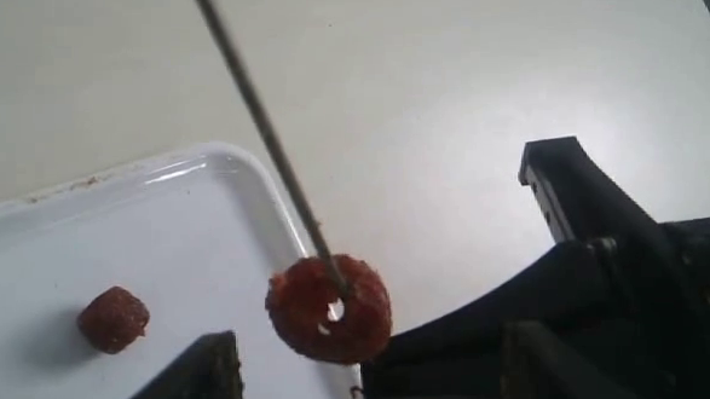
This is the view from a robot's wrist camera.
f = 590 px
<question>Up or down in the image to point at the metal skewer at <214, 22>?
[A] up
[B] down</question>
<answer>[A] up</answer>
<question>Determine whether the tray at <190, 230> is within 0.29 meters of the end-effector fingertips.
[A] No
[B] Yes</question>
<answer>[B] Yes</answer>
<question>How far forward of the tool tip is the metal skewer at <214, 22>, along the tool axis?
[A] 0.264 meters
[B] 0.123 meters
[C] 0.057 meters</question>
<answer>[A] 0.264 meters</answer>
<question>Say whether the arm needs to shift left or right to align with the metal skewer at <214, 22>.
[A] left
[B] right</question>
<answer>[A] left</answer>
